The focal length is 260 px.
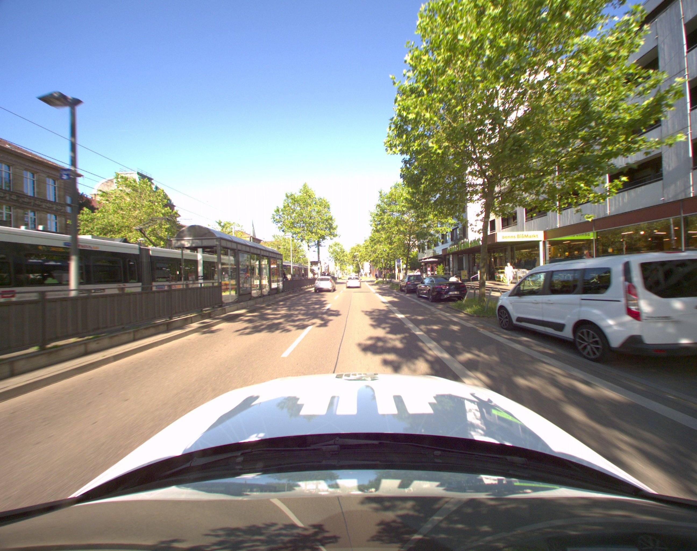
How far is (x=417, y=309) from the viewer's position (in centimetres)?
1139

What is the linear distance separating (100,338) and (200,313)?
319cm

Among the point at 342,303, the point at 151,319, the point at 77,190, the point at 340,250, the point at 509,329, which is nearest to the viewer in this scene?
the point at 77,190

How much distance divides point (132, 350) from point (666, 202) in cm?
1978

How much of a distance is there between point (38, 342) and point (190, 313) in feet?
13.2

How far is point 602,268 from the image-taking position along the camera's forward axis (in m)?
4.41

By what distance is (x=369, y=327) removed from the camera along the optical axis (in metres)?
7.76

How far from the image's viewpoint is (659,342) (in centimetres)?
383

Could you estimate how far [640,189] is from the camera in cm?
1448

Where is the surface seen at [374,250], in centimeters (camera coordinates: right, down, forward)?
(369, -406, 4497)

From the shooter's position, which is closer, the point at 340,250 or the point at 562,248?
the point at 562,248

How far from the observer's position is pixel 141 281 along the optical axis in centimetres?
1425

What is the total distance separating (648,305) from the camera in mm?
3923

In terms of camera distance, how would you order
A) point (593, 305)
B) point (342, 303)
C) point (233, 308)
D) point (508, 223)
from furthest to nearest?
point (508, 223)
point (342, 303)
point (233, 308)
point (593, 305)

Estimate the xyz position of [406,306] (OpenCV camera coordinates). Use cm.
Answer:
(261, 155, 1271)

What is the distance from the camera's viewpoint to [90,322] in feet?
16.2

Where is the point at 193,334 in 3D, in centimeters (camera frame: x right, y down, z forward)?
(-422, 158, 688)

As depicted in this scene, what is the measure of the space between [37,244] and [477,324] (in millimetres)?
15948

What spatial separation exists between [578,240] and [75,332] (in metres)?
26.5

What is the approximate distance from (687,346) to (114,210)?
4144 centimetres

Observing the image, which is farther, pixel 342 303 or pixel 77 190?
pixel 342 303

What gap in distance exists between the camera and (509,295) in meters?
7.10

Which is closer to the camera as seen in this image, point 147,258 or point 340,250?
point 147,258
